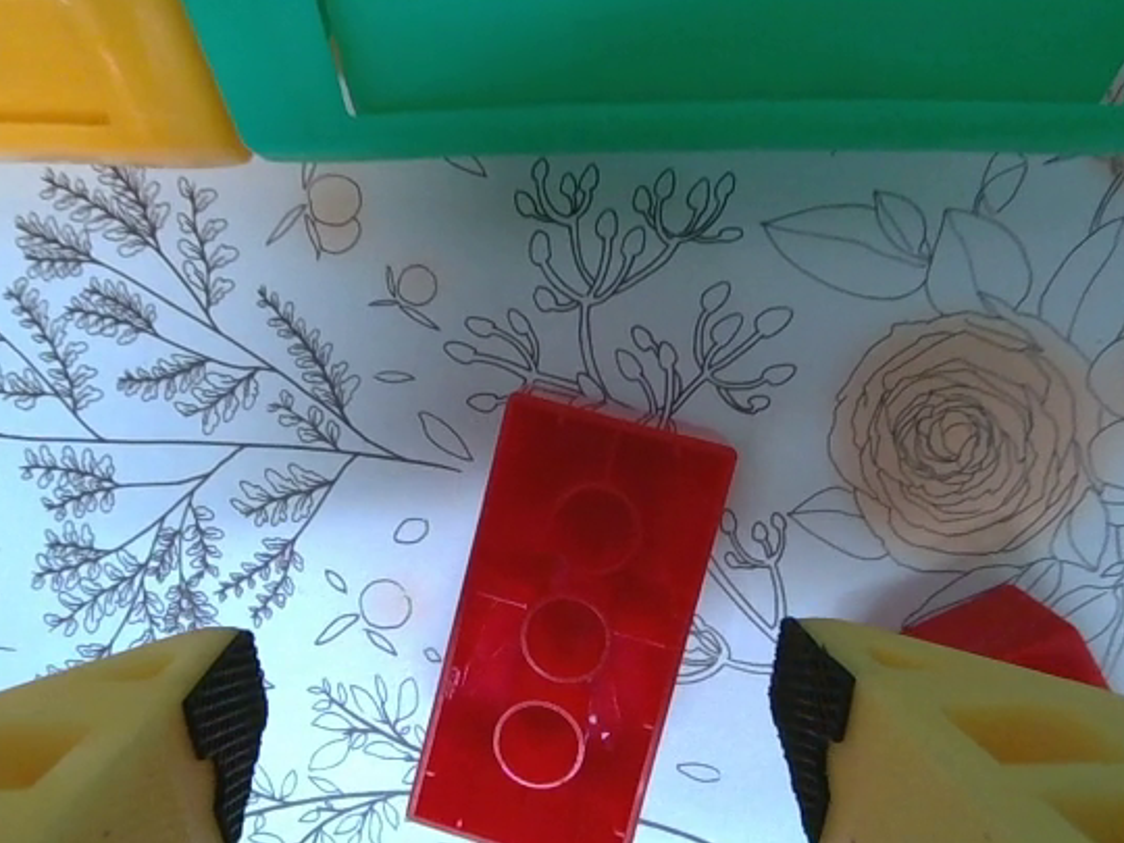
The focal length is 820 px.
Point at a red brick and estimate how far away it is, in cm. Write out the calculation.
Location: (577, 635)
Edge pixels: (458, 605), (680, 664)
Span in the image = √((680 - 458)² + (664 - 605)²) = 230 px
Real span ≈ 3.2 cm
Distance = focal length · real span / span in the image = 820 · 3.2 / 230 = 11.4 cm
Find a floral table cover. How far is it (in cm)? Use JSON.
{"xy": [86, 371], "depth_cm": 14.5}
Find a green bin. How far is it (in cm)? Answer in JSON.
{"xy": [710, 40], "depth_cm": 9.1}
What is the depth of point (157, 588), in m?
0.14
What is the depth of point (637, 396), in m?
0.13
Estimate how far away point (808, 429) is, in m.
0.13
